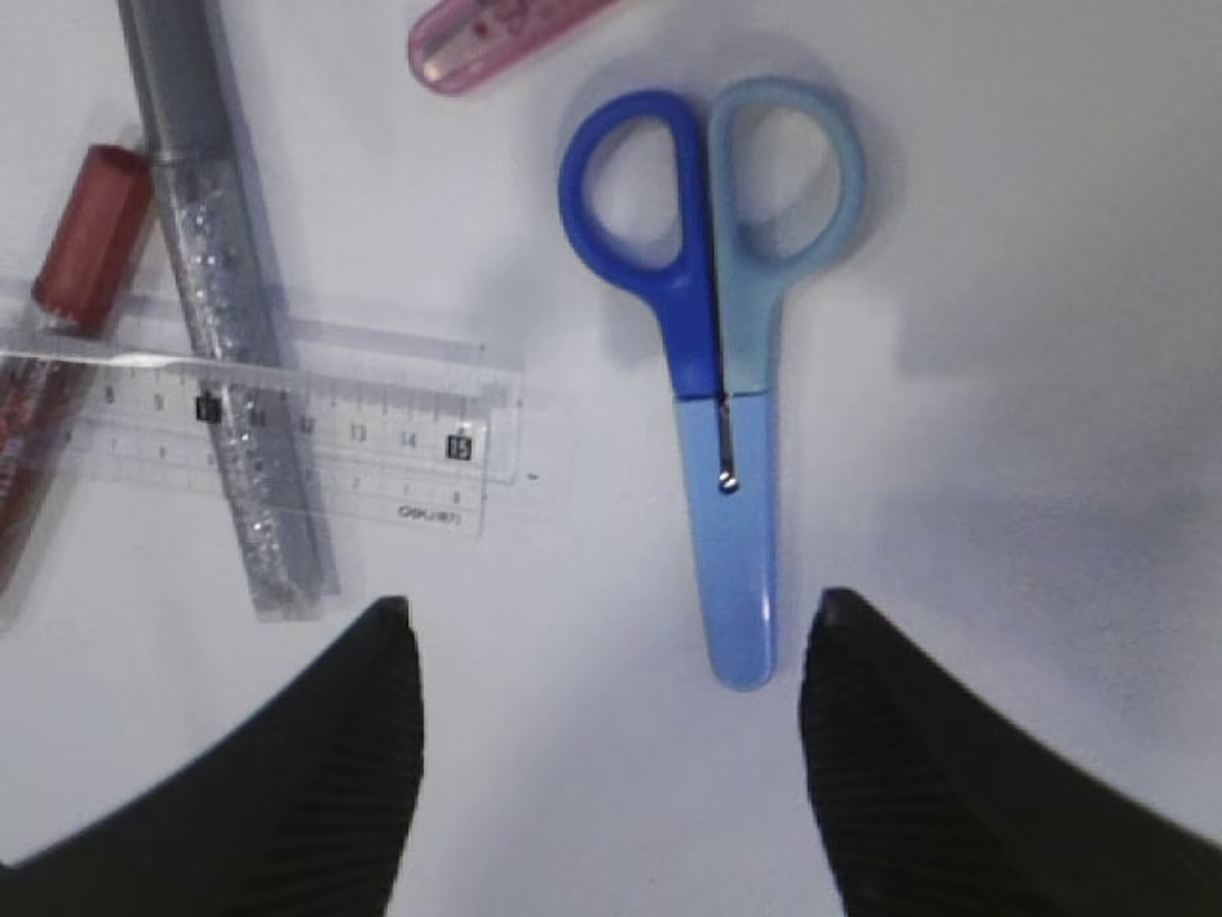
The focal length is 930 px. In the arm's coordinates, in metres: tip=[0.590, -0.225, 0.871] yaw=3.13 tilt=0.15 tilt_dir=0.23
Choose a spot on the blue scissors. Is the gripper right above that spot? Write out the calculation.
Blue scissors: at (720, 365)
Going straight down, the gripper lands at: (653, 388)
Offset right in the image ≈ 0.013 m
Offset up in the image ≈ 0.007 m
Image right, in the arm's axes = (cos(yaw), sin(yaw)) = (cos(3.13), sin(3.13)) = (-1.000, 0.012)
Image up, in the arm's axes = (-sin(yaw), cos(yaw)) = (-0.012, -1.000)
Move = offset right * image right + offset up * image up = 0.013 * (-1.000, 0.012) + 0.007 * (-0.012, -1.000) = (-0.013, -0.007) m
Goal = tip + move = (0.590, -0.225) + (-0.013, -0.007) = (0.577, -0.232) m
Distance to move = sqrt((-0.013)^2 + (-0.007)^2) = 0.015 m
Lined up (within 0.02 m)? 0.015 < 0.02, so yes
